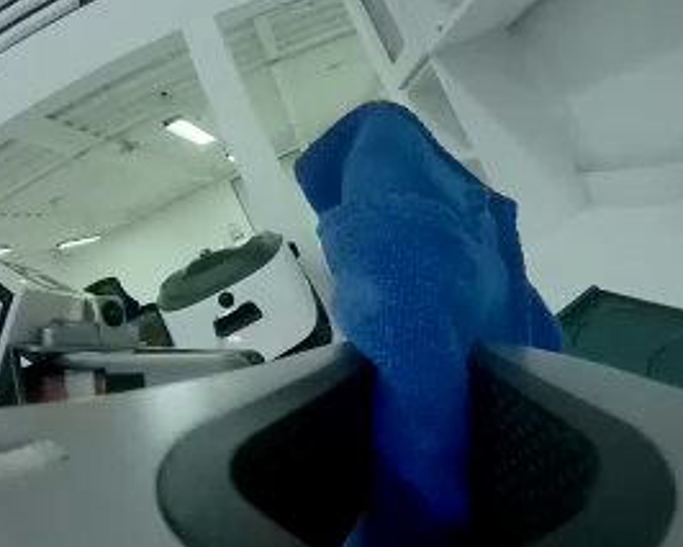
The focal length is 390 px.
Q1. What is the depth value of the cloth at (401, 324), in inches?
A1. Somewhere near 3.5 in.

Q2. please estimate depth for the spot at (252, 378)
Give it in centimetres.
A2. Close to 9.0 cm.

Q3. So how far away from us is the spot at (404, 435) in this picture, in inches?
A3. 3.9 in, roughly.

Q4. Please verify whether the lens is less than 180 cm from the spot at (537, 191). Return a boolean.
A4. true

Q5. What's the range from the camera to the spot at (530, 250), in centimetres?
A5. It's about 81.5 cm away.

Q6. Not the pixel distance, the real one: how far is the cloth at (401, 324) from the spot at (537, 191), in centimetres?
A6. Straight line: 86.8 cm.

